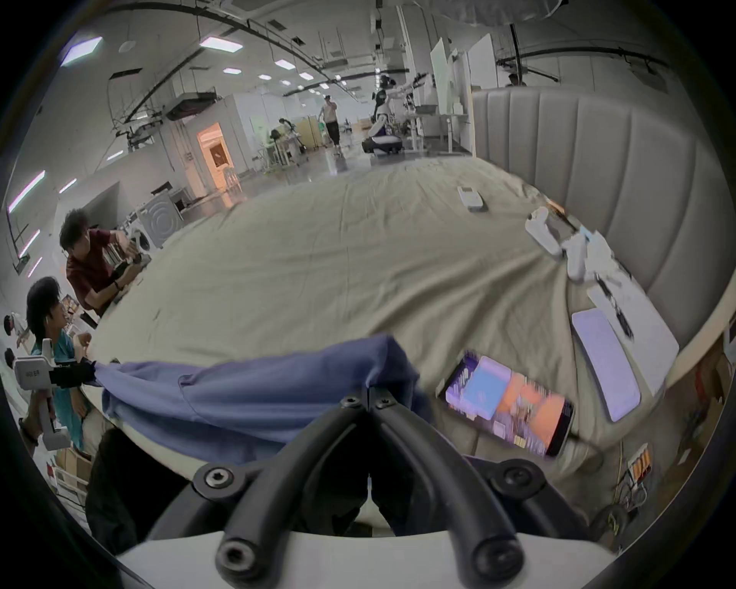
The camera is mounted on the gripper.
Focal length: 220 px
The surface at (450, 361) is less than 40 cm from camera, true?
Yep.
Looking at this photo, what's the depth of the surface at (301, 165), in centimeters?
I'd estimate 437.8 cm.
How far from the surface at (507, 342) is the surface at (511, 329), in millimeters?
21 mm or so.
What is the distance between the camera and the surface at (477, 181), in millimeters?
Roughly 592 mm from the viewpoint.
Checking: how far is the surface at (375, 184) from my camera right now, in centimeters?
Depth: 69.0 cm.
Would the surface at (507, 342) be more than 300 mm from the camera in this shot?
Nope.
